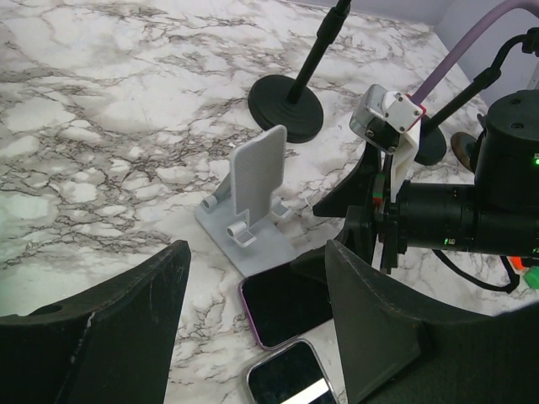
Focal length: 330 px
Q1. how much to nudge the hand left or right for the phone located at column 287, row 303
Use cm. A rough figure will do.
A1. Right 2cm

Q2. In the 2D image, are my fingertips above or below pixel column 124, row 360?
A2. Above

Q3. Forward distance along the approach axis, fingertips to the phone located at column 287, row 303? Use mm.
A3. 55mm

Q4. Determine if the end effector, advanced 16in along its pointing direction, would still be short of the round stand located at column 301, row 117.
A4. No

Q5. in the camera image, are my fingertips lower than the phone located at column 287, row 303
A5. No

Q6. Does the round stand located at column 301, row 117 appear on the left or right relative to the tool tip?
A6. Right

